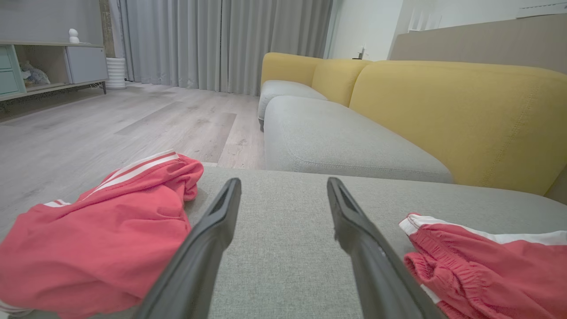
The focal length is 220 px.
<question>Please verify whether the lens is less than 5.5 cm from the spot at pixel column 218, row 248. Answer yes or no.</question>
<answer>no</answer>
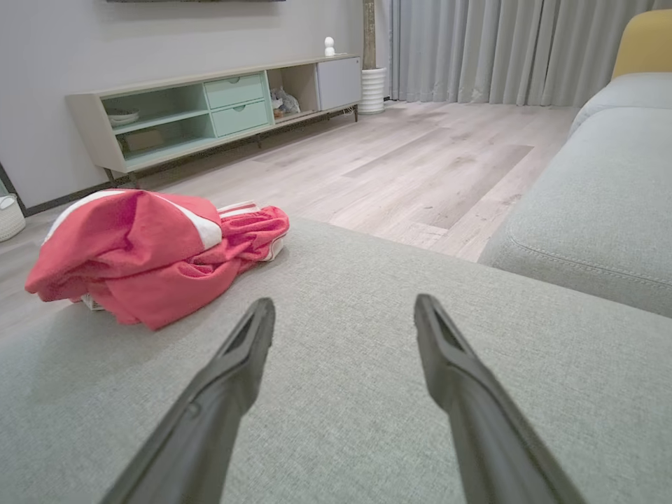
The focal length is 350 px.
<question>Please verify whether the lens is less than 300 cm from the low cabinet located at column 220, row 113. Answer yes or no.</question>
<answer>yes</answer>
